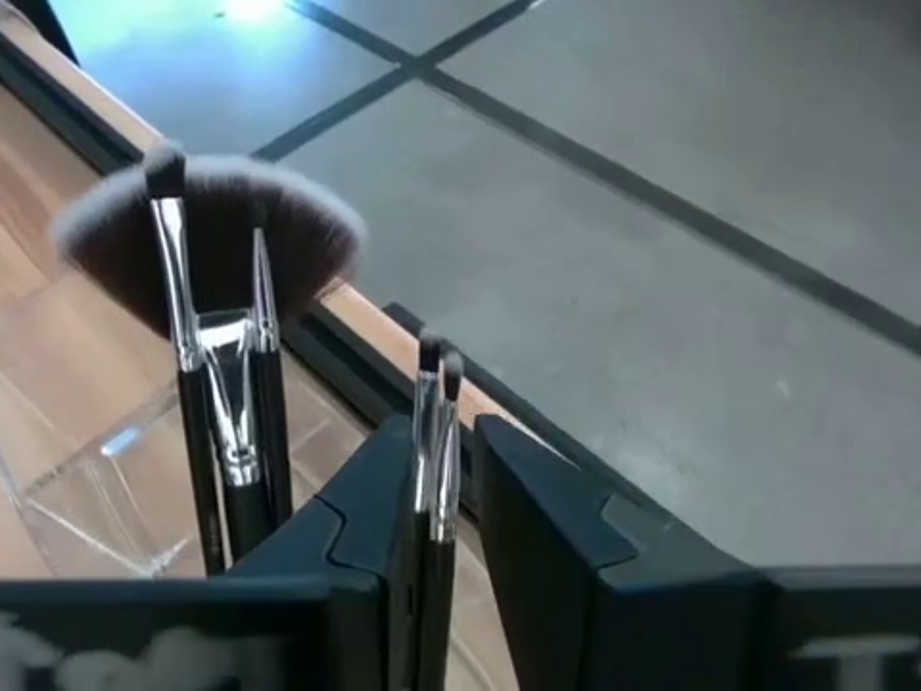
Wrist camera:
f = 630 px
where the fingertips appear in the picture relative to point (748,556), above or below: Above.
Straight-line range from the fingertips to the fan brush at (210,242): 77 mm.
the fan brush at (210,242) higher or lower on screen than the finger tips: Higher.
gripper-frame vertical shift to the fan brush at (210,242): 26 mm up.
